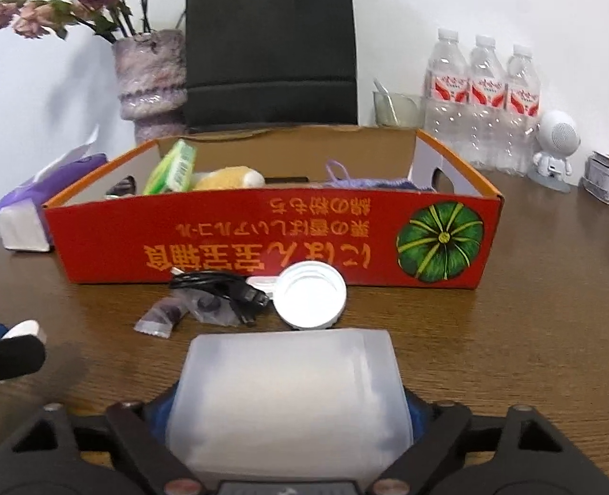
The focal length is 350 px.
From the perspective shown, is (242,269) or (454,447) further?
(242,269)

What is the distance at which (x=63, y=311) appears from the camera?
22.3 cm

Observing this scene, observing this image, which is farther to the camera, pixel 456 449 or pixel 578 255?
pixel 578 255

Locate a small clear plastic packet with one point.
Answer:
[159,322]

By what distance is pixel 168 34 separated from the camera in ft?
1.530

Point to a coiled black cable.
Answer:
[216,288]

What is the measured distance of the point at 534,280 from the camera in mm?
244

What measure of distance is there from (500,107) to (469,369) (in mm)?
468

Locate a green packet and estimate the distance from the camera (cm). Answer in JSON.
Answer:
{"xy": [173, 167], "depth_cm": 25.2}

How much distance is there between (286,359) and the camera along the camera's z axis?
4.59 inches

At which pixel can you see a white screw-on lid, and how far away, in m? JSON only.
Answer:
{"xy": [311, 295], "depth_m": 0.197}

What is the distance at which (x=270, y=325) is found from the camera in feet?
0.673

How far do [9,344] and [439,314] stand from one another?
0.235 metres

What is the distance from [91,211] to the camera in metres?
0.214

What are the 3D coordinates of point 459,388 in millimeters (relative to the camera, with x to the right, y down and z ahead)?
(81, 70, 160)

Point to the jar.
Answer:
[287,386]

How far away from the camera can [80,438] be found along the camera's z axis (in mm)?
67

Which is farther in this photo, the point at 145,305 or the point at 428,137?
the point at 428,137

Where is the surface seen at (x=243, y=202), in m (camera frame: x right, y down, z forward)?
(-0.035, -0.027, 0.208)

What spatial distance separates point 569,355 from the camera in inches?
6.78

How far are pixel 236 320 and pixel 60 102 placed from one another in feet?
2.616

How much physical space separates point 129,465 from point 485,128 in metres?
0.593
